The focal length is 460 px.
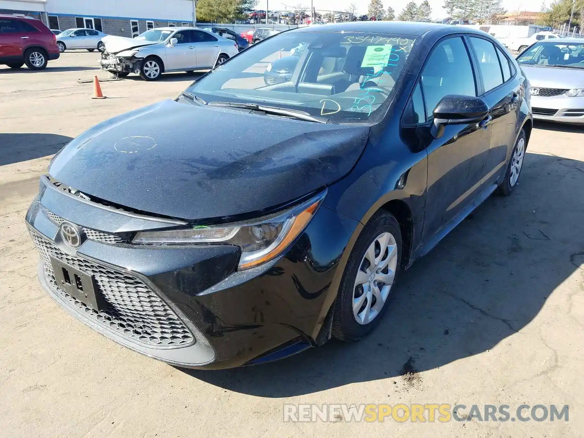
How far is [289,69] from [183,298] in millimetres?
2199

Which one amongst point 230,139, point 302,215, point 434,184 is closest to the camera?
point 302,215

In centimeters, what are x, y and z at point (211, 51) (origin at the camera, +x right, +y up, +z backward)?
(-275, 571, -1562)

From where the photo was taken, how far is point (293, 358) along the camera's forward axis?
8.32 ft

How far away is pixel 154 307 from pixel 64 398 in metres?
0.75

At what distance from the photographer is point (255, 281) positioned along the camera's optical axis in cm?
190

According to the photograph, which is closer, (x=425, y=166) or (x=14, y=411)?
(x=14, y=411)

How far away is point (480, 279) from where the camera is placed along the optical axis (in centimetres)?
340

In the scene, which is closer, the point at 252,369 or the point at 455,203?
the point at 252,369

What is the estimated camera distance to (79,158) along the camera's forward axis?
2387 mm

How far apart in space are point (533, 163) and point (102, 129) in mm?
5660

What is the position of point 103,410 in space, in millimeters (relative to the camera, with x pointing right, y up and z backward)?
(-898, -908, -2182)

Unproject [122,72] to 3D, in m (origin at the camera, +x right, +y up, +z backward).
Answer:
(-5.22, 4.51, -14.14)

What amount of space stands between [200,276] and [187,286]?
0.07 meters

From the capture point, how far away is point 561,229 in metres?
4.28

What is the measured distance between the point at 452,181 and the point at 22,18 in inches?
713

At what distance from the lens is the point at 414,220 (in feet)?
9.12

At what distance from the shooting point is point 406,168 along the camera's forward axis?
257 centimetres

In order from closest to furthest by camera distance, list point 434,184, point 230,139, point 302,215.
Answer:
point 302,215, point 230,139, point 434,184

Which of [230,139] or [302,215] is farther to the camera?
[230,139]

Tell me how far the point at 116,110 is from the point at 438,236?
7.81 m

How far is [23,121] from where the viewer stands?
8.21 meters

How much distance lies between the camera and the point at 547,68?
8594 mm
